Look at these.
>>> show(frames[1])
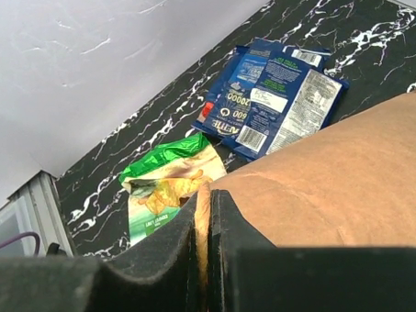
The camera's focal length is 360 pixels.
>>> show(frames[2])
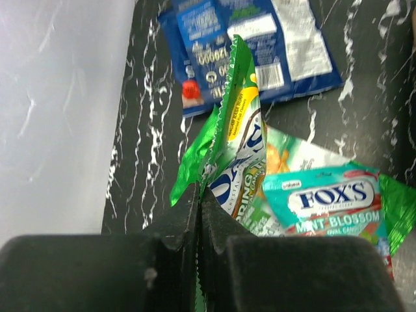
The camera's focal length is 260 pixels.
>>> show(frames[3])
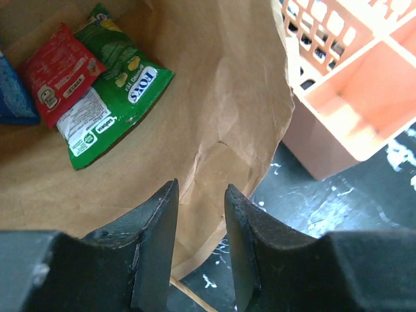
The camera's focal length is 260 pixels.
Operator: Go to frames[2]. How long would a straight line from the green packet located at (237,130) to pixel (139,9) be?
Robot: 18.3 in
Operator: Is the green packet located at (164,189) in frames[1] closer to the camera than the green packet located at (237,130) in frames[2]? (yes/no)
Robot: No
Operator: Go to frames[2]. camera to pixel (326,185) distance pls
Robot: 11.6 in
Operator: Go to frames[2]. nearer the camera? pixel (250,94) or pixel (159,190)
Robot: Pixel (250,94)
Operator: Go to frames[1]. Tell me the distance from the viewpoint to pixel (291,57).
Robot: 22.5 in
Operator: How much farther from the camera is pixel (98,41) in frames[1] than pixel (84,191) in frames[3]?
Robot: 16.1 in
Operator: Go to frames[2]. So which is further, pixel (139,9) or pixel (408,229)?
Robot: Pixel (139,9)
